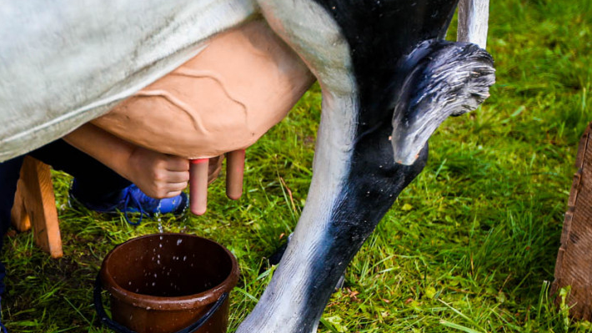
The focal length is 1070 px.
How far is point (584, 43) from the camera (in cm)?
335.3
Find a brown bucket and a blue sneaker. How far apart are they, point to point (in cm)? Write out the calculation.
Brown bucket: at (168, 303), depth ~ 184.2 cm
Blue sneaker: at (133, 204), depth ~ 249.7 cm
Gap across the image ~ 17.9 cm
Depth gap = 249.7 - 184.2 = 65.5 cm
Distance = sqrt(gap across the image**2 + depth gap**2) = sqrt(17.9**2 + 65.5**2) = 67.9 cm
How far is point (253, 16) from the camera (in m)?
1.505
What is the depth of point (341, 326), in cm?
207.7
